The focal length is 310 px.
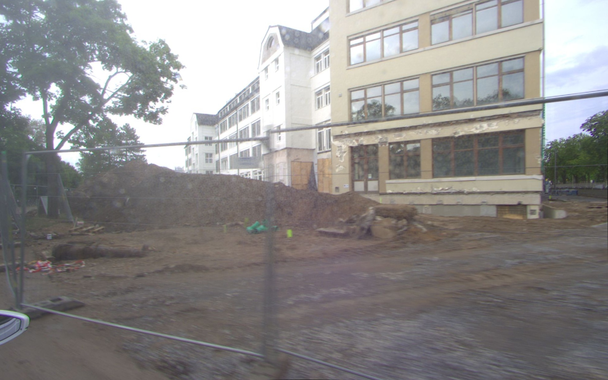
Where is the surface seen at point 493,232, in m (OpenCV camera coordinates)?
(6.39, 1.19, 10.48)

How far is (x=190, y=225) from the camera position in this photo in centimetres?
1259

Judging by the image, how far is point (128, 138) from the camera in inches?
2663

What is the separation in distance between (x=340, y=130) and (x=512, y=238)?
16.3 m

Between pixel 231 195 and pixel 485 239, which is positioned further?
pixel 231 195

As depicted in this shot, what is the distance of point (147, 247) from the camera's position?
315 inches

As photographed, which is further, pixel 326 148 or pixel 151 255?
pixel 326 148

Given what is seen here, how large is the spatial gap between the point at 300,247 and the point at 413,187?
1529 cm

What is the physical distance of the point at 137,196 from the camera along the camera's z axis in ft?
50.3

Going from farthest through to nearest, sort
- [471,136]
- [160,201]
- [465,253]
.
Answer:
1. [471,136]
2. [160,201]
3. [465,253]

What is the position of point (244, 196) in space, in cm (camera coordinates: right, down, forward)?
(-287, 4, 1499)

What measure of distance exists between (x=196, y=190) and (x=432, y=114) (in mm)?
13998

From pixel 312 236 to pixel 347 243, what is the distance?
148 cm

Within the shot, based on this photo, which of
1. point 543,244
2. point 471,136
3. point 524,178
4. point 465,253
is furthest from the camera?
point 471,136

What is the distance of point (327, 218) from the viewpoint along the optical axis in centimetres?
1271

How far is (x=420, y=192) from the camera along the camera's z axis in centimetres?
2105

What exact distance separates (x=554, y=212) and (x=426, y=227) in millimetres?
13351

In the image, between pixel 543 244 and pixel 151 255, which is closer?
pixel 151 255

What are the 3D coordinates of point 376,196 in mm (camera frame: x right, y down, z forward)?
(5283, 50, 22761)

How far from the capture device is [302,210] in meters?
13.6

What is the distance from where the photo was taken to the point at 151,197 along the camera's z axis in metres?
14.8

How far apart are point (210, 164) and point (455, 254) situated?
7291cm

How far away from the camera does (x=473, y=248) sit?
794 centimetres
